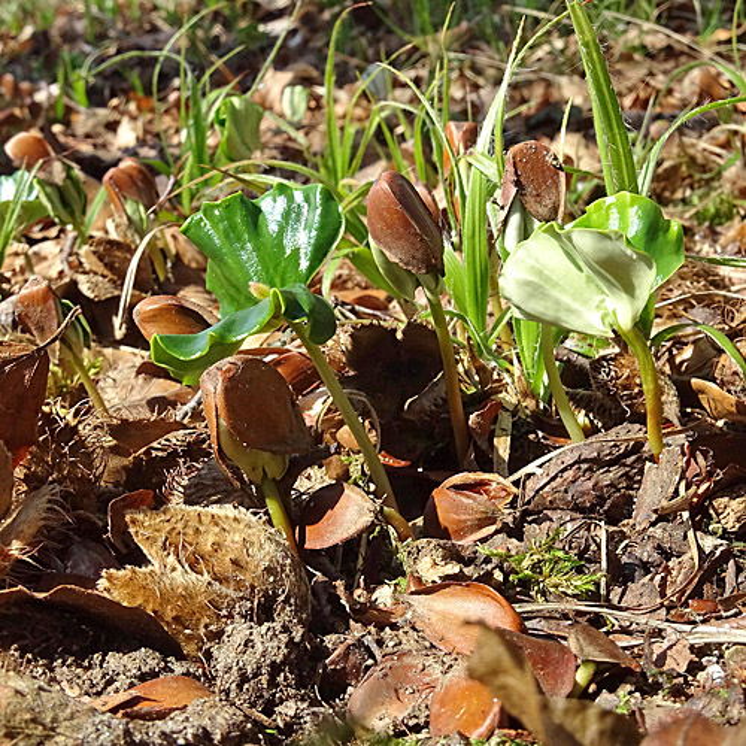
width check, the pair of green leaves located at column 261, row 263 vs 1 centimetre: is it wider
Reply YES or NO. YES.
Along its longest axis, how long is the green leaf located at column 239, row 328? 2.3 centimetres.
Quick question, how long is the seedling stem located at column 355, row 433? 3.3 centimetres.
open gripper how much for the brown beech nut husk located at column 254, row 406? 1.3 centimetres.
